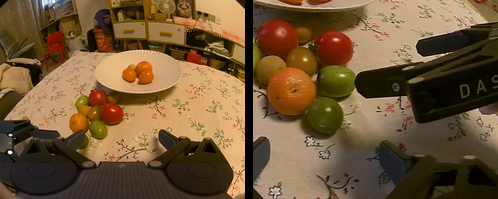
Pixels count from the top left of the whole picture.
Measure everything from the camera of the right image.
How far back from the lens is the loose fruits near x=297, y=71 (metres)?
Approx. 0.162 metres.
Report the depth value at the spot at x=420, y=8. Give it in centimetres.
Approx. 35.3 centimetres.
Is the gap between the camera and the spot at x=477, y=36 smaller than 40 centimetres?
Yes.
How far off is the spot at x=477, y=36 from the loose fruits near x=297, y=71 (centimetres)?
Approx. 15.0 centimetres.
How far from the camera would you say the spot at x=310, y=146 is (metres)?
Approx. 0.159 metres.
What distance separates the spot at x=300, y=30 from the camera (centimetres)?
Approx. 21.1 centimetres.
